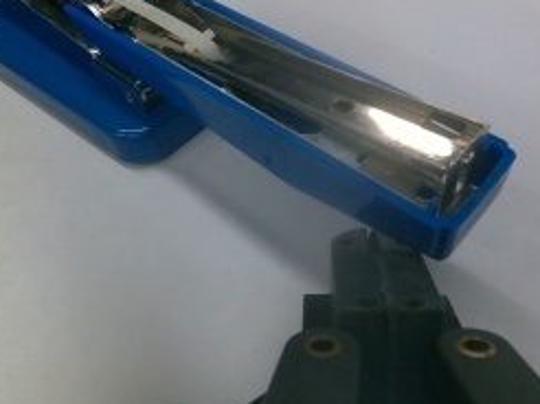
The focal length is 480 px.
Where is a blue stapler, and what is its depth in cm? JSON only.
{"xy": [148, 64], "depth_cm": 11.3}
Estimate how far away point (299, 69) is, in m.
0.103
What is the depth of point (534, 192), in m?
0.130
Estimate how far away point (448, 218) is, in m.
0.086
